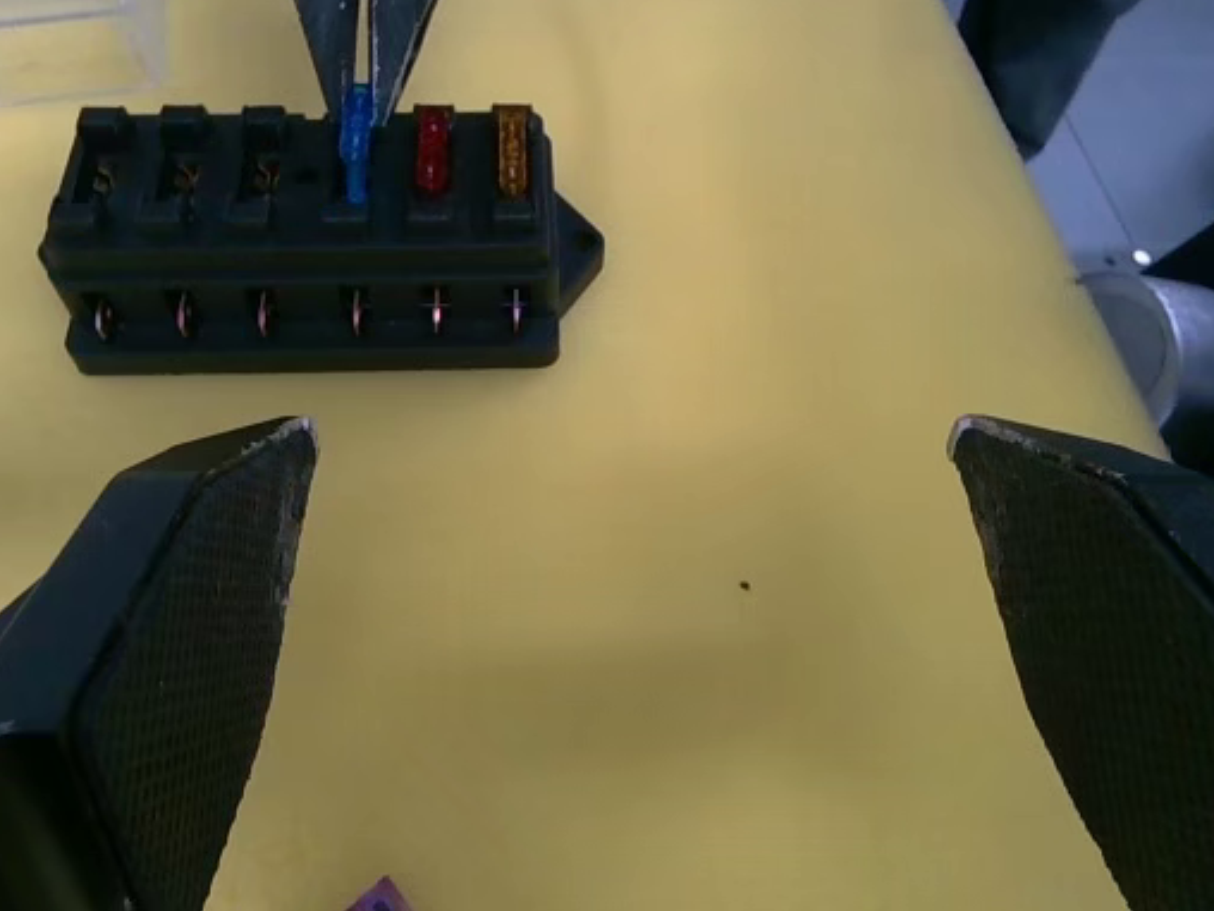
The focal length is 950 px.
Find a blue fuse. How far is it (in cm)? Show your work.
Position in the image: (359, 99)
Opposite edges: (356, 84), (356, 204)
Size in pixels = 204 - 84 = 120 px
Real size ≈ 2.0 cm
Distance = focal length · real size / size in pixels = 950 · 2.0 / 120 = 15.8 cm
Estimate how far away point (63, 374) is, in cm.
19.0
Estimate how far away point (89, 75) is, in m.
0.226
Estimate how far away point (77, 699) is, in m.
0.056
